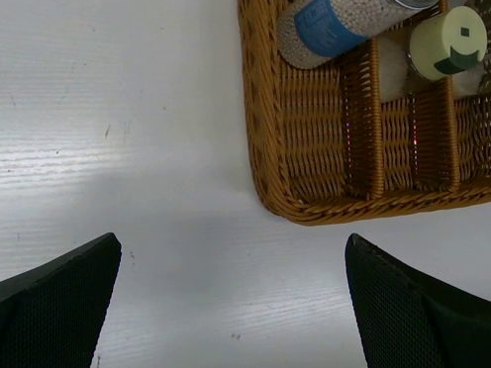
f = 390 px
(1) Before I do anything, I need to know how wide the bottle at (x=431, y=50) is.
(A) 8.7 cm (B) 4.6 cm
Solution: (B) 4.6 cm
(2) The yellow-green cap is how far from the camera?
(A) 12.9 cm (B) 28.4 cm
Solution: (B) 28.4 cm
